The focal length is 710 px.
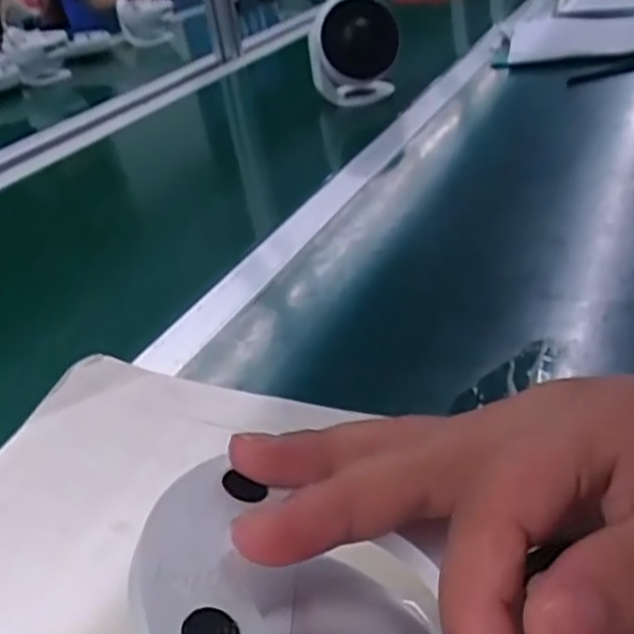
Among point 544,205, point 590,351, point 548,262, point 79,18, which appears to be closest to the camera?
point 590,351

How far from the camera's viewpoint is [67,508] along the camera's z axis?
0.363 meters

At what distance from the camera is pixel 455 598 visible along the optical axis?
0.452 ft

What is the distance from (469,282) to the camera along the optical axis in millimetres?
504

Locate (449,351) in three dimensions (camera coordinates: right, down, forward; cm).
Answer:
(8.2, 2.1, 43.7)

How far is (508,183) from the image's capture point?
666 millimetres

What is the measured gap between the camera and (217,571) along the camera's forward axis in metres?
0.142

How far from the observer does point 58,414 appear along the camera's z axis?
41.9 cm

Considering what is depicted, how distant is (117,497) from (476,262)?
301 mm

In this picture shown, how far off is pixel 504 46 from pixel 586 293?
696 millimetres

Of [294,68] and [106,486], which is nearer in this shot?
[106,486]

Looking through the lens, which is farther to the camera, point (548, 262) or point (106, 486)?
point (548, 262)

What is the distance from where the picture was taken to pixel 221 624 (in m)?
0.131

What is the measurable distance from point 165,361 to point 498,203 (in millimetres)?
309

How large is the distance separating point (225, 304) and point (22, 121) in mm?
1027

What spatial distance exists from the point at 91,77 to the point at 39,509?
3.810ft

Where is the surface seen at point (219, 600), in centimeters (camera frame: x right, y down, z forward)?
(-1.8, 5.3, 13.6)

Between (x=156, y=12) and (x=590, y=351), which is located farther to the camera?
(x=156, y=12)

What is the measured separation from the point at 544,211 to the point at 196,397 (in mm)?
319

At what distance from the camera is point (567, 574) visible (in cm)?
13.9

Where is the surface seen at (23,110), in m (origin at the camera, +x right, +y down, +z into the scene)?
(-0.549, -0.387, 1.338)

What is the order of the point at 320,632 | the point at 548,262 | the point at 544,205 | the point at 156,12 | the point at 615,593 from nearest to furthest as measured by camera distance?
1. the point at 615,593
2. the point at 320,632
3. the point at 548,262
4. the point at 544,205
5. the point at 156,12

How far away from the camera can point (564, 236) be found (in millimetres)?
528
